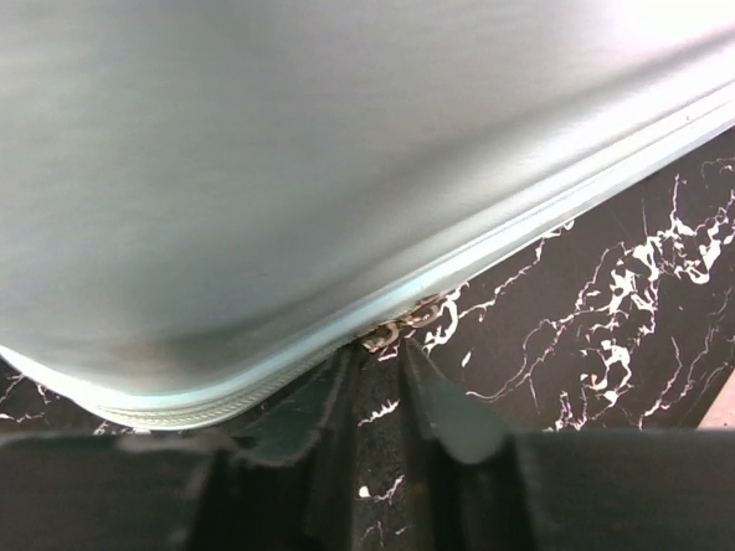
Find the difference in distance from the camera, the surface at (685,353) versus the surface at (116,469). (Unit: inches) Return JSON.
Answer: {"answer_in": 12.2}
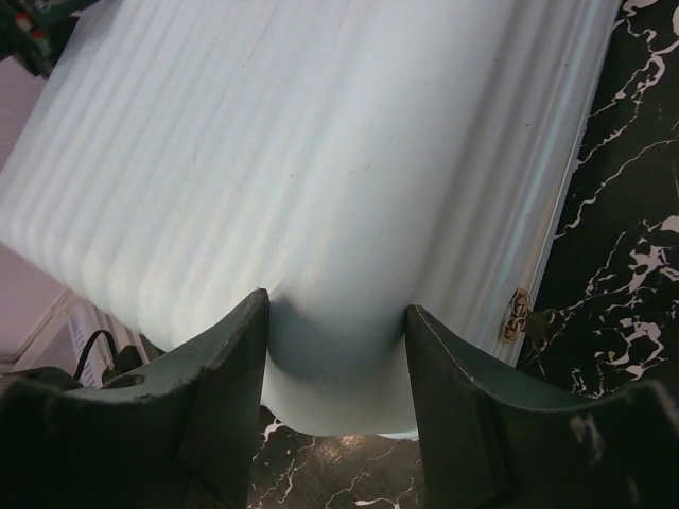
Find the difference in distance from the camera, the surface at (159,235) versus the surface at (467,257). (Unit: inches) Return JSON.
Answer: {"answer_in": 1.8}
